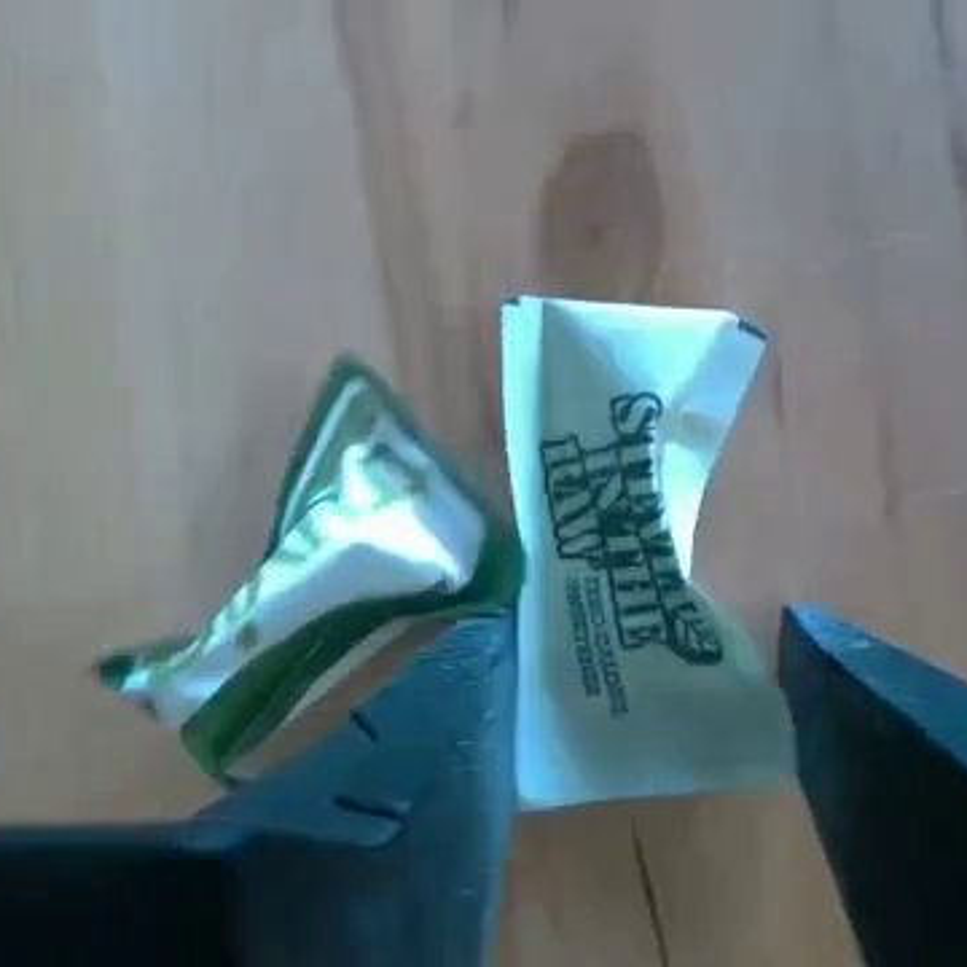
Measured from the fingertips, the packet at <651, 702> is 0.6 inches away.
